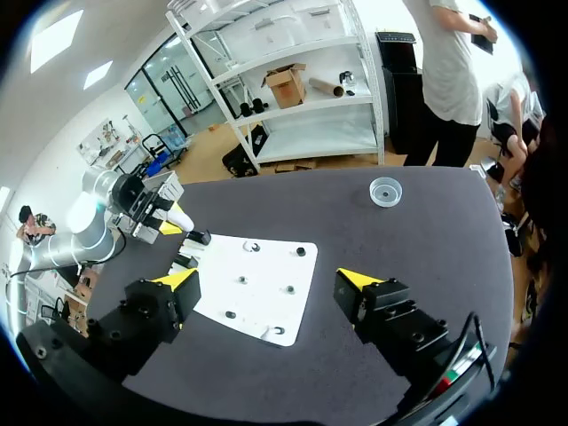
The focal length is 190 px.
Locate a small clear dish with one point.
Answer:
(389, 191)

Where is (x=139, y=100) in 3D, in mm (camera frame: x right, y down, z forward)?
(-3123, -2497, 3027)

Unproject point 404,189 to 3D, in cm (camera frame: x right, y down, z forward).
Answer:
(24.1, -3.3, 28.4)

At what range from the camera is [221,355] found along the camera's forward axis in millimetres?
212

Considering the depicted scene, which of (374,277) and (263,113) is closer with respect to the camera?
(374,277)

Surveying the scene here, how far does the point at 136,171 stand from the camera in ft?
10.12

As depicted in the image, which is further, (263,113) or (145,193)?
(263,113)

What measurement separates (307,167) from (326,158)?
204 millimetres

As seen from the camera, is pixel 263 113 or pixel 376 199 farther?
pixel 263 113

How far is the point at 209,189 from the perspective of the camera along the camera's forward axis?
520 mm

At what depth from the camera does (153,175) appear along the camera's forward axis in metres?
2.97

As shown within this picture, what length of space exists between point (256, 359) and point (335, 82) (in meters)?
1.75

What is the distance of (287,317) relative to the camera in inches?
8.81

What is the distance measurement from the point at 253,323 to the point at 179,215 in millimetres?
223

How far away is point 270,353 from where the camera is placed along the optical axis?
0.649ft

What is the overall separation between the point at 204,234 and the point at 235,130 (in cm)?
135.7

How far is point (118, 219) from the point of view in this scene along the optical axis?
325 mm

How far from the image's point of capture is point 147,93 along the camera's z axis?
9.529 feet

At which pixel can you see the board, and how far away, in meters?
(256, 284), 0.274 meters
